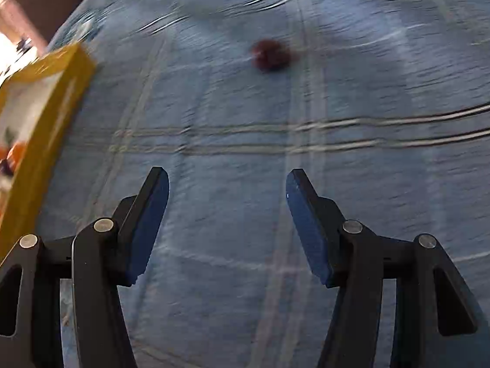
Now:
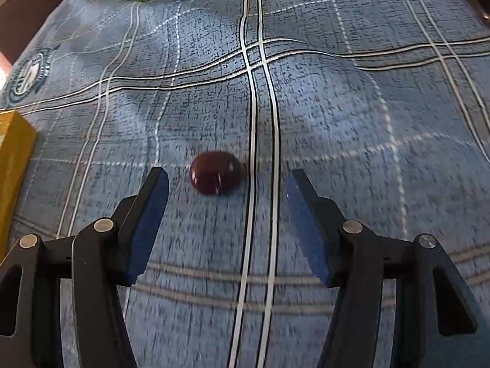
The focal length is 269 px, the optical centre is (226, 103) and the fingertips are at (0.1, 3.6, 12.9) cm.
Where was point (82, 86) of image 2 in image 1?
[140, 26]
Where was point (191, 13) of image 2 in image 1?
out of view
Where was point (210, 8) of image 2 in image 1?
out of view
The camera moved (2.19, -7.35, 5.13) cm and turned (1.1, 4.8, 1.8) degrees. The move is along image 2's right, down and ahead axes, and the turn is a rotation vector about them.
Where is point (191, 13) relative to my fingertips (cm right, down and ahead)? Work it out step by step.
Match in image 1: out of view, so can't triangulate
Estimated depth ~ 24.9 cm
Right of the camera ~ -3.3 cm
Down from the camera ~ -8.7 cm
Offset = (right, down, depth) - fingertips = (-3.3, -8.7, 24.9) - (0.1, 3.6, 12.9) = (-3.4, -12.3, 12.0) cm
Is that point where the fingertips would close? no
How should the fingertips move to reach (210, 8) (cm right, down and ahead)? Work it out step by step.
Match in image 1: out of view, so can't triangulate
Estimated depth ~ 25.5 cm
Right of the camera ~ -1.5 cm
Down from the camera ~ -9.4 cm
Offset = (right, down, depth) - fingertips = (-1.5, -9.4, 25.5) - (0.1, 3.6, 12.9) = (-1.6, -13.0, 12.6) cm
Is that point where the fingertips would close? no
